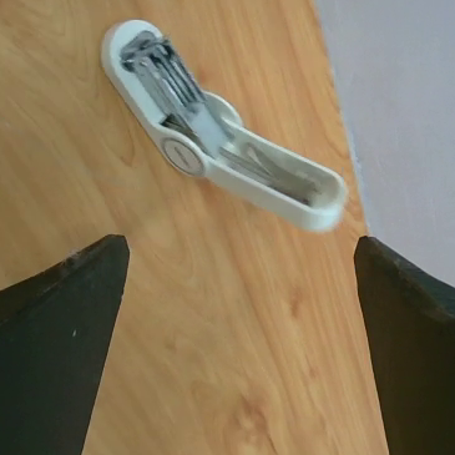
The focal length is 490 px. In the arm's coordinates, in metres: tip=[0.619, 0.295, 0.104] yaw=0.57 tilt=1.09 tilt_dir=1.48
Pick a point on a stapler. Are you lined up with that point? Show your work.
Stapler: at (222, 143)
Spot straight below the gripper: (110, 222)
Error right in the image: about 0.036 m
Error up in the image: about 0.032 m
Image right, in the arm's axes = (cos(yaw), sin(yaw)) = (cos(0.57), sin(0.57)) = (0.842, 0.540)
Image up, in the arm's axes = (-sin(yaw), cos(yaw)) = (-0.540, 0.842)
Move = error right * image right + error up * image up = 0.036 * (0.842, 0.540) + 0.032 * (-0.540, 0.842) = (0.013, 0.046) m
Goal = tip + move = (0.619, 0.295) + (0.013, 0.046) = (0.632, 0.341) m
Length of the move = sqrt(0.013^2 + 0.046^2) = 0.048 m
Lined up (within 0.02 m)? 0.048 >= 0.02, so no
